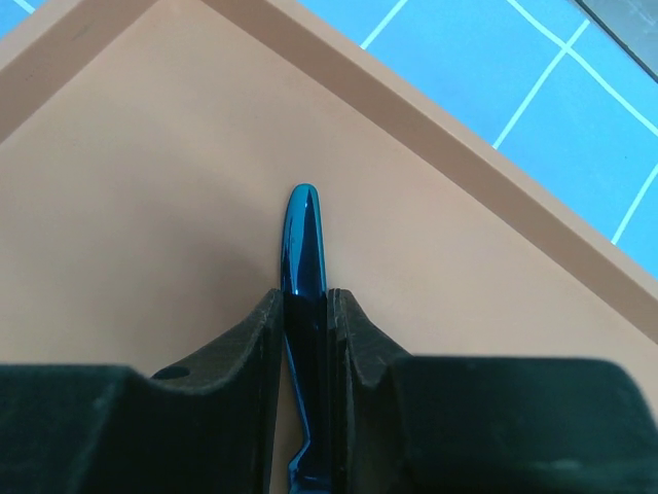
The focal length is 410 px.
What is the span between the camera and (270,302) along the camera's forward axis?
0.413 ft

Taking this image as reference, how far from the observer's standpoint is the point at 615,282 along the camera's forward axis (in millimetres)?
167

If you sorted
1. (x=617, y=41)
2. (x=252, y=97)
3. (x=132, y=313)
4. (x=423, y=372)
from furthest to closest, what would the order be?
(x=617, y=41) > (x=252, y=97) > (x=132, y=313) > (x=423, y=372)

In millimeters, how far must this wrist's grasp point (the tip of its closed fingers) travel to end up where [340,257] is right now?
22

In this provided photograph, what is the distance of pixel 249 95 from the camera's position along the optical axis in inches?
6.44

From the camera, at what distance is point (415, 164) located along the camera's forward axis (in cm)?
17.3

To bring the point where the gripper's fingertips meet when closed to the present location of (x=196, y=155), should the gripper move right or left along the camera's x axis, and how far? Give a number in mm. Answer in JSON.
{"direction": "left", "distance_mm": 43}

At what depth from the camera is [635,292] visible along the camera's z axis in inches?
6.56

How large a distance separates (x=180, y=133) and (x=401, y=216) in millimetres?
94

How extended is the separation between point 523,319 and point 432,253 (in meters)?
0.049

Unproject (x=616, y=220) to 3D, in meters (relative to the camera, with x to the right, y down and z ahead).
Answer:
(0.150, -0.016, 0.210)

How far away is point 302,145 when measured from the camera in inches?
6.49

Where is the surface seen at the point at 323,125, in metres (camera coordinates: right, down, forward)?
(-0.003, -0.052, 0.168)

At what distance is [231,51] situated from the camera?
16.4cm

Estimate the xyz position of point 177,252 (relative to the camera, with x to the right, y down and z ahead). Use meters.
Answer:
(-0.056, 0.001, 0.149)

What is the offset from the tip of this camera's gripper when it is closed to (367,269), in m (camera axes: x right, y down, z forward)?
(0.023, -0.009, 0.013)

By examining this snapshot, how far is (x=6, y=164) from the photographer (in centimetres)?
14.2

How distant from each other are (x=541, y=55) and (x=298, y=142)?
0.146 m

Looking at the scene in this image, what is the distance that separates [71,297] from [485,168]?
16.0cm

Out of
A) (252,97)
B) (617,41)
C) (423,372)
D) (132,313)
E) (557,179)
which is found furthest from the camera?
(617,41)

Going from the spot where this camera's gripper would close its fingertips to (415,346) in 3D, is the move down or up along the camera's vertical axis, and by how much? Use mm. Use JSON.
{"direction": "down", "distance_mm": 21}

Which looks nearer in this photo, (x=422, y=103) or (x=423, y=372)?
(x=423, y=372)

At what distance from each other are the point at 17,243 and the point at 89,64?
7.2 cm

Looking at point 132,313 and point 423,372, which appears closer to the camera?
point 423,372

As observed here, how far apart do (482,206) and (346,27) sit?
0.107 meters

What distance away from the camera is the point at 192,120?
0.157m

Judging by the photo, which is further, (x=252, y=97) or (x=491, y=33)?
(x=491, y=33)
